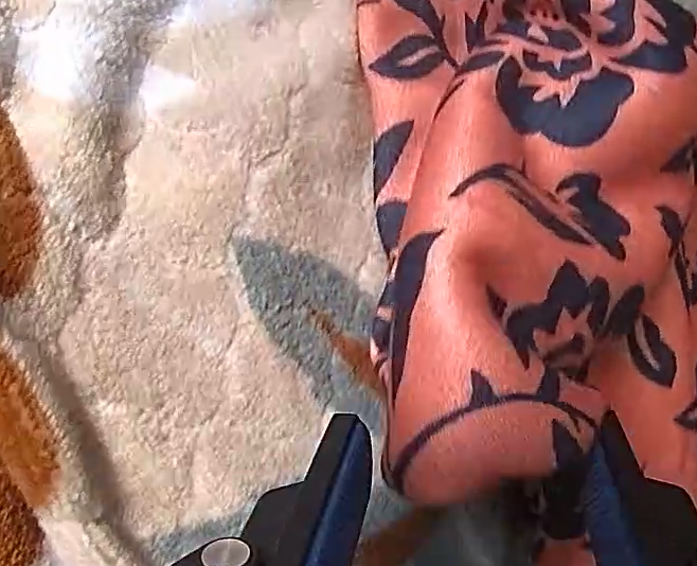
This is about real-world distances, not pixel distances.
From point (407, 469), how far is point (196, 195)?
0.193ft

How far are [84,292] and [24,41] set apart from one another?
0.05 meters

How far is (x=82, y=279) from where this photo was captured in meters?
0.11

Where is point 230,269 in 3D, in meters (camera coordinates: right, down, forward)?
(-0.021, -0.002, 0.117)

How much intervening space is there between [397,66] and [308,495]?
82 mm

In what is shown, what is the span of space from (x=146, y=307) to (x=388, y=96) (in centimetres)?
6.0

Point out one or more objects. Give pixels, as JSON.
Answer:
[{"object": "orange floral garment", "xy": [551, 195]}]

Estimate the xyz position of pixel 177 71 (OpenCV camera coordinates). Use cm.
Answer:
(-3.3, -3.8, 11.5)

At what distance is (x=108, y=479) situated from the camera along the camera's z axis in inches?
4.11

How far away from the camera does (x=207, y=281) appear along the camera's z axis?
0.12 meters

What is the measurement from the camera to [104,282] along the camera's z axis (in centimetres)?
10.8

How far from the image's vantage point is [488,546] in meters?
0.14

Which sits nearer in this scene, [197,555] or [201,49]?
[197,555]

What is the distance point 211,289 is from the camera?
0.12m

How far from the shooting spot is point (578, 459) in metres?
0.10

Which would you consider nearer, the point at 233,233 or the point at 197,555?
the point at 197,555

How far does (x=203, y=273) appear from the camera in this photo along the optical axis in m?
0.12
